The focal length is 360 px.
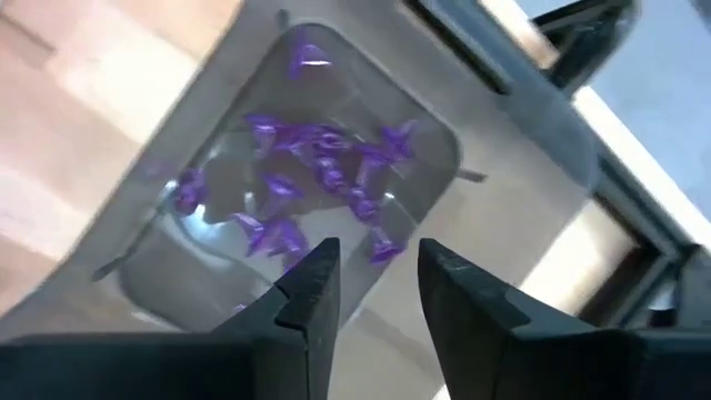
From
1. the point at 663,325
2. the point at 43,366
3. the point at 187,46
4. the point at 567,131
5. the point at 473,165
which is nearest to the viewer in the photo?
the point at 43,366

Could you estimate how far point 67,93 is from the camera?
0.548ft

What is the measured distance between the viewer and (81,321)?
18.5cm

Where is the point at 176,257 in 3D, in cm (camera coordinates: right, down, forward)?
(-9.2, 3.0, 18.7)

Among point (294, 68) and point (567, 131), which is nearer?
point (567, 131)

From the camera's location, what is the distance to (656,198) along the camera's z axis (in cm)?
21.5

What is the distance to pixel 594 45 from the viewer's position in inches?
6.77

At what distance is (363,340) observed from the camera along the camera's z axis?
211 millimetres

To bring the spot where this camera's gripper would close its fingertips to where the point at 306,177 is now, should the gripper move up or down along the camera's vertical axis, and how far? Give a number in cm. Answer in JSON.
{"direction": "up", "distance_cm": 3.0}

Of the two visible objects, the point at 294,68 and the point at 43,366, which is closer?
the point at 43,366

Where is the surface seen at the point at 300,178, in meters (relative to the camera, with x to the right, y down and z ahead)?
(-0.027, -0.011, 0.189)

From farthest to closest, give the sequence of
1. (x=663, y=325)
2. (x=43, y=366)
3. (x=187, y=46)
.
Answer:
(x=663, y=325)
(x=187, y=46)
(x=43, y=366)

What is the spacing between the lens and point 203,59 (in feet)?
0.57

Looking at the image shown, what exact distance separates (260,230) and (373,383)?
0.391 feet

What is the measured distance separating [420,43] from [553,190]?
0.12 m

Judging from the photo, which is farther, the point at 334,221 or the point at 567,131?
the point at 334,221

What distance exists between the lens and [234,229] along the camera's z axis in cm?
18.9

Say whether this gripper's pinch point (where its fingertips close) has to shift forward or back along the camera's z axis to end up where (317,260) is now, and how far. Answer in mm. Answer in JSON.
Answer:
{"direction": "back", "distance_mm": 21}

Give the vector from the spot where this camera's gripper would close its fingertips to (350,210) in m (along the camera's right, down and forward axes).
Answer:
(-0.012, -0.012, 0.085)

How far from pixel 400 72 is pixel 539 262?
0.479 feet

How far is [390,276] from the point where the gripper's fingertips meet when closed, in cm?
9.9

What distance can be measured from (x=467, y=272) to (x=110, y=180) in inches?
6.89

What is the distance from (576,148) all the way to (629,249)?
123 millimetres

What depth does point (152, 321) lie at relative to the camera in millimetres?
192

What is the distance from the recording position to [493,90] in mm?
152

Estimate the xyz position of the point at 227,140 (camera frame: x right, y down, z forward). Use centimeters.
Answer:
(-6.3, -2.9, 18.2)

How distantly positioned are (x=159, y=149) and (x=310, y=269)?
13.4 cm
